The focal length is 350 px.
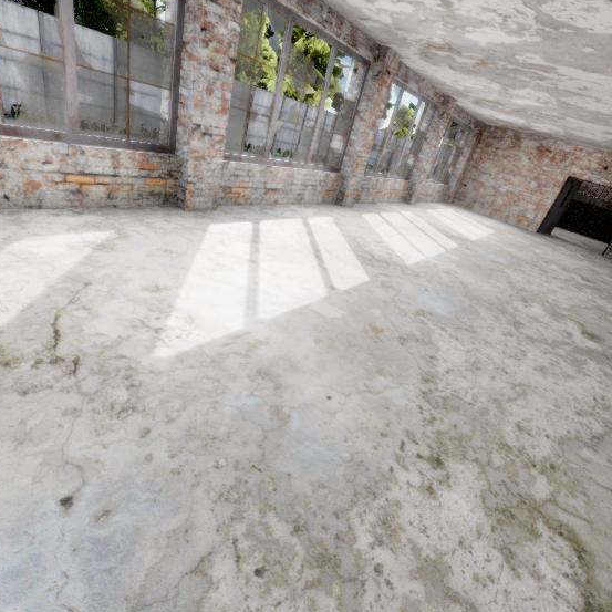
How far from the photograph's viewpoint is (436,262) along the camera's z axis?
636 cm

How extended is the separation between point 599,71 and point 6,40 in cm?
1875

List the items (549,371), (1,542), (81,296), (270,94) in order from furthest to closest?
1. (270,94)
2. (549,371)
3. (81,296)
4. (1,542)

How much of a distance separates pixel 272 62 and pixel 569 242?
997 inches

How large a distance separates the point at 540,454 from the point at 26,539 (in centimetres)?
295

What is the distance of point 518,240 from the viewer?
11.3 metres

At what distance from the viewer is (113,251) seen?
3.53 meters

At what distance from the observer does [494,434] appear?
8.28 feet

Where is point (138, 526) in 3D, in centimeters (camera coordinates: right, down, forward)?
(-69, 91, 141)

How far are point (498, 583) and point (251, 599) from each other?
1.14 m

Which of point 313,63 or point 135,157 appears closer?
point 135,157

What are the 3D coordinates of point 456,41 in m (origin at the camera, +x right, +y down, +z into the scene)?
(2.40, -4.20, 5.88)

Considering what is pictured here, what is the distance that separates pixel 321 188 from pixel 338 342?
581cm

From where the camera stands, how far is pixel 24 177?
376cm

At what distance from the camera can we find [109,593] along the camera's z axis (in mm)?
1194

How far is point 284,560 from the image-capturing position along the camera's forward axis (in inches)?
56.4

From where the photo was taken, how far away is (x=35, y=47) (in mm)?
14368

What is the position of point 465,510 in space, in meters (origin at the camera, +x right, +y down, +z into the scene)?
(0.87, 1.12, 1.88)

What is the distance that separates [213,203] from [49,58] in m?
15.4

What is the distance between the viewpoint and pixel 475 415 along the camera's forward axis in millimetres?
2665

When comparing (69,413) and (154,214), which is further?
(154,214)

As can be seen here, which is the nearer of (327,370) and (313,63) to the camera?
(327,370)

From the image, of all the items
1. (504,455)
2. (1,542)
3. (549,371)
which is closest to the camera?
(1,542)
